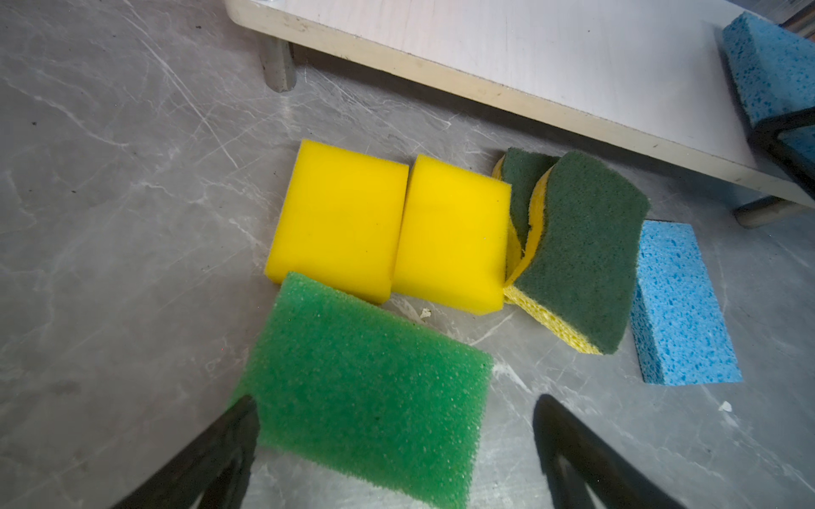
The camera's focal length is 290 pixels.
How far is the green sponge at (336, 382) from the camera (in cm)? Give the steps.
Actual size: about 11.4 cm
Edges: (253, 348), (478, 441)
Size in pixels = sqrt((478 - 253)^2 + (441 - 348)^2) = 243 px
Distance from the camera = focal length * actual size / size in pixels = 290 * 11.4 / 243 = 13.6 cm
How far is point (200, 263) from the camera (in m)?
0.173
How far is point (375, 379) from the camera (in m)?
0.135
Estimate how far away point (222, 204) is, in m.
0.185
